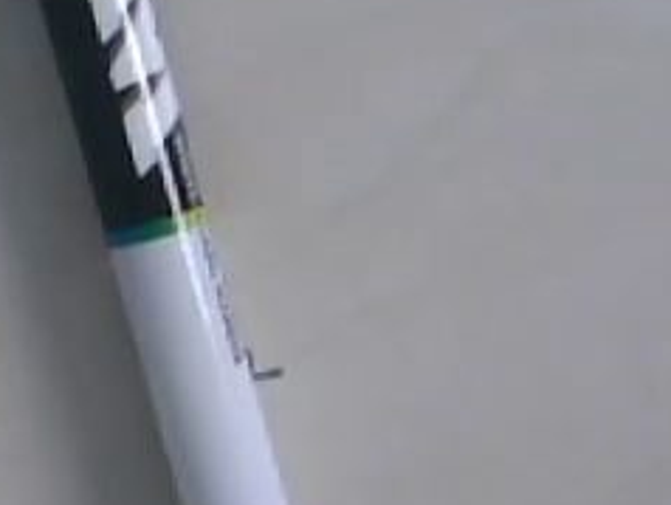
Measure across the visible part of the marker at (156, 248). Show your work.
Real size ≈ 1.3 cm
Edges: (114, 260), (206, 234)
Size in the image = √((206 - 114)² + (260 - 234)²) = 96 px
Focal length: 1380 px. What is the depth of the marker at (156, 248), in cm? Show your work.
Distance = focal length · real size / size in the image = 1380 · 1.3 / 96 = 18.7 cm
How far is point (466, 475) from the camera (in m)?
0.215
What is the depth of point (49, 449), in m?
0.212
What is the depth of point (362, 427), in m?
0.212
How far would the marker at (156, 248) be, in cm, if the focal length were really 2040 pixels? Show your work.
Distance = focal length · real size / size in the image = 2040 · 1.3 / 96 = 27.6 cm
